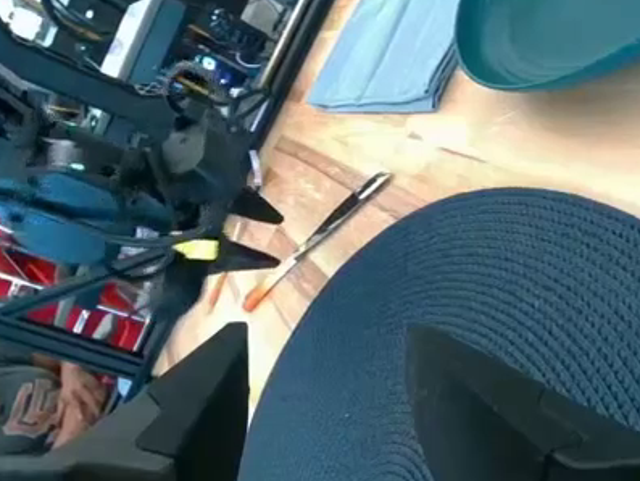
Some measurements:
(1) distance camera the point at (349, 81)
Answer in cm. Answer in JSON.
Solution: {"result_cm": 56}
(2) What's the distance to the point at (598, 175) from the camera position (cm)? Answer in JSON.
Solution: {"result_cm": 26}
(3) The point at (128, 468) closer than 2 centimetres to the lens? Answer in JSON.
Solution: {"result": false}
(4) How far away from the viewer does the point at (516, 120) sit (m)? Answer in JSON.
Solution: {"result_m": 0.32}
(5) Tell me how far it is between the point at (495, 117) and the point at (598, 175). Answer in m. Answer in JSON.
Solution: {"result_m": 0.10}
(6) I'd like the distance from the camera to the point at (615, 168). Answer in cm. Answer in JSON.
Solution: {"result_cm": 25}
